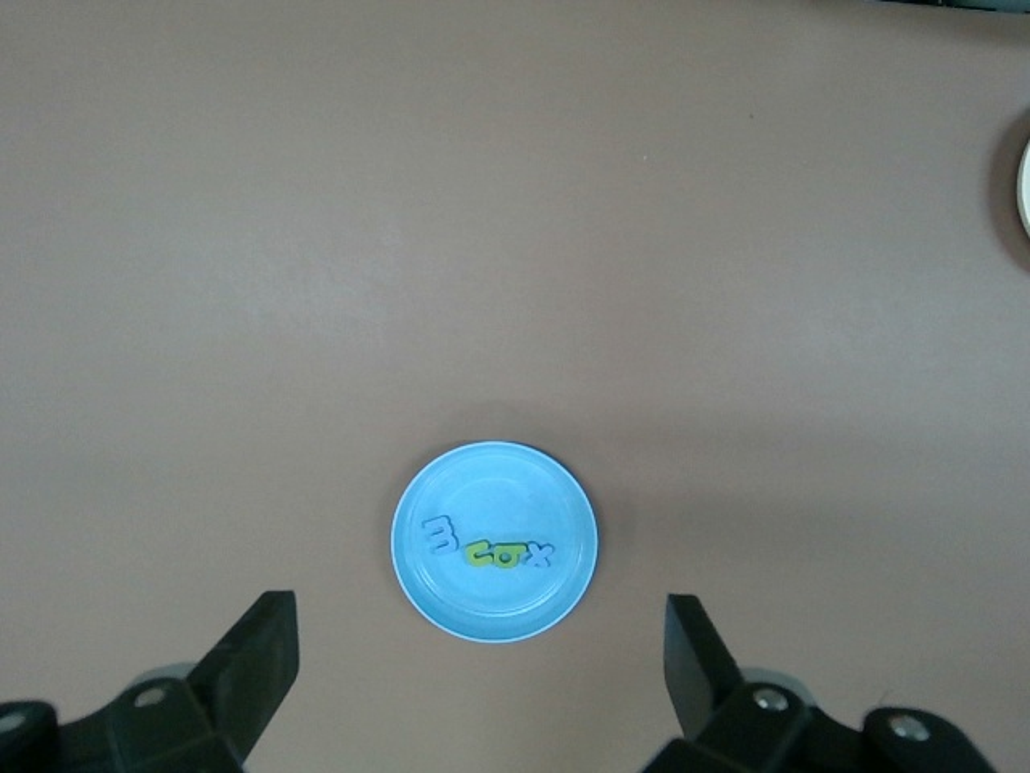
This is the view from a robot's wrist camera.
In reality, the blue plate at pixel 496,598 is 0.200 meters wide.
